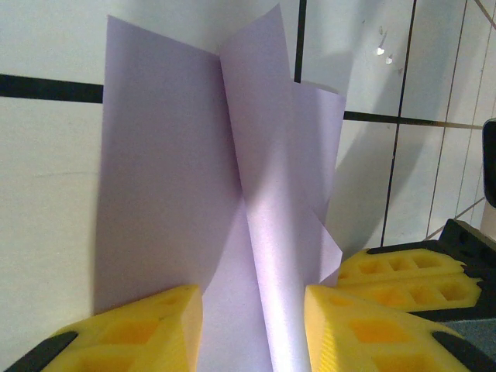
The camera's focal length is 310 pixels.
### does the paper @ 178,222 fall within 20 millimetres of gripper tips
No

